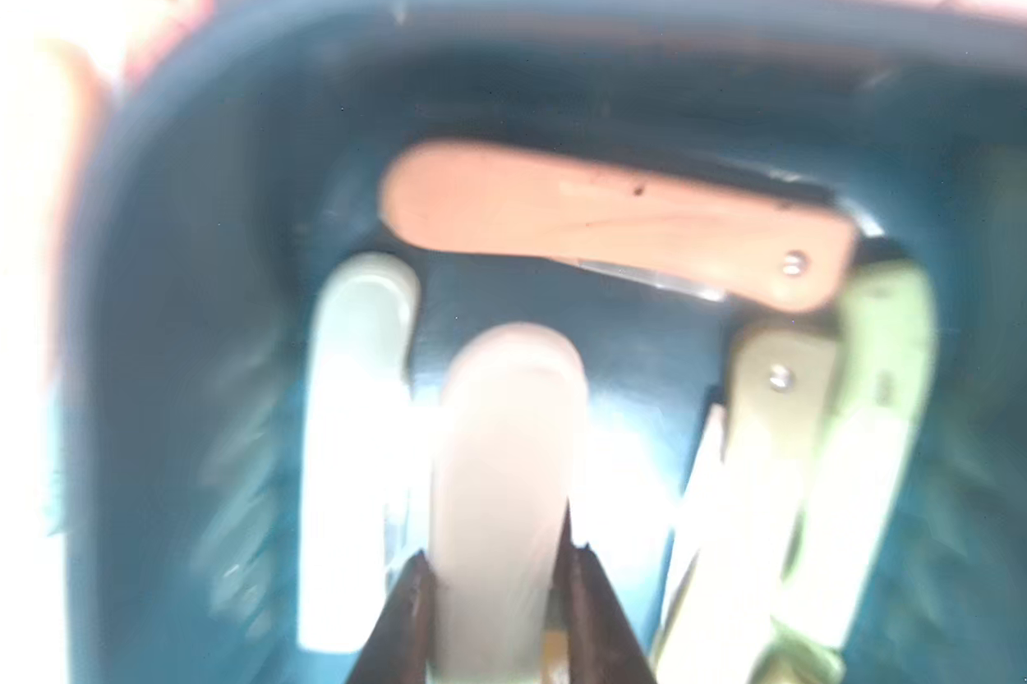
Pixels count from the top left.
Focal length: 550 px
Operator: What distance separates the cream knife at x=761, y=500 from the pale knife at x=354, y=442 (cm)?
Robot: About 9.9 centimetres
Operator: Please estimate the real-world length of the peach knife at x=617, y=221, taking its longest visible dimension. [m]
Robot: About 0.102 metres
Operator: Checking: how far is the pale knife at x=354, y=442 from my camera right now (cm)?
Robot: About 13.9 centimetres
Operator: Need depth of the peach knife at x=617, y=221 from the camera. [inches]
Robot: About 4.8 inches
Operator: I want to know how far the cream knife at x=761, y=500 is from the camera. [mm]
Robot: About 131 millimetres
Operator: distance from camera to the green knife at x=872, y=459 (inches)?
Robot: About 4.8 inches
